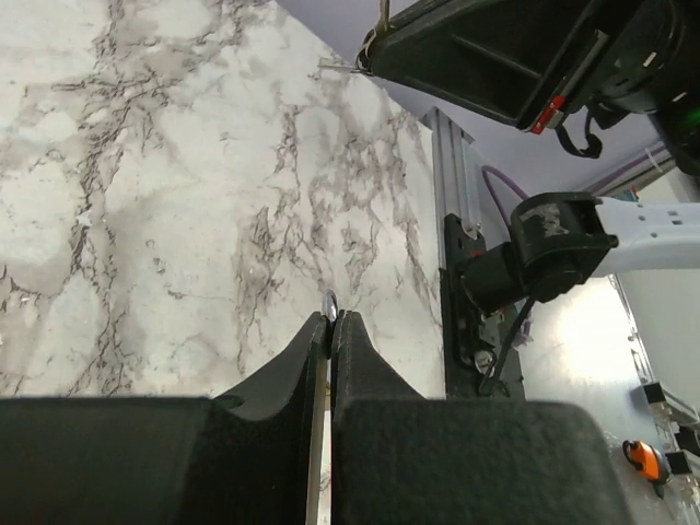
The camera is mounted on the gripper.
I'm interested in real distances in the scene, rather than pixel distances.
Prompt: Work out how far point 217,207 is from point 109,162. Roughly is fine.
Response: About 7 centimeters

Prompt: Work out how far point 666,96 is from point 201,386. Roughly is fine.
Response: About 32 centimeters

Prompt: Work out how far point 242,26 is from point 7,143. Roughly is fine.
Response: About 27 centimeters

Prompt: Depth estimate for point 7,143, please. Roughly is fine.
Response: About 23 centimeters

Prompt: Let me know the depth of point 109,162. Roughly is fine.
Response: About 27 centimeters

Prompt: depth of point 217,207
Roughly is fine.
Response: About 31 centimeters

